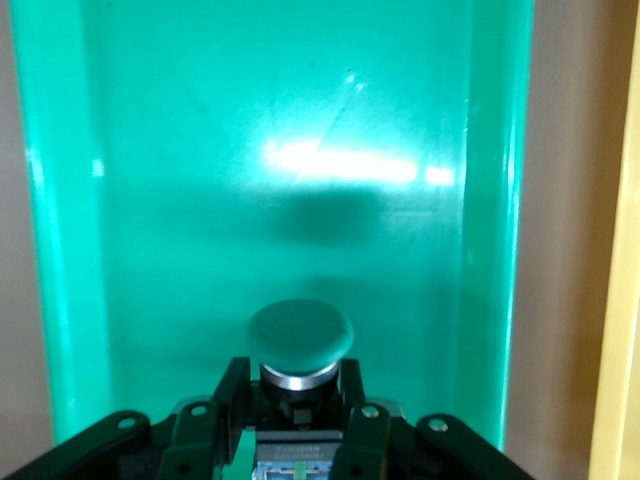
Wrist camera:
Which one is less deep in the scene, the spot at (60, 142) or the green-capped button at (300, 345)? The green-capped button at (300, 345)
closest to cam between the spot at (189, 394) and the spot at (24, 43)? The spot at (24, 43)
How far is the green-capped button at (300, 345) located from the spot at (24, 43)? 0.202 metres
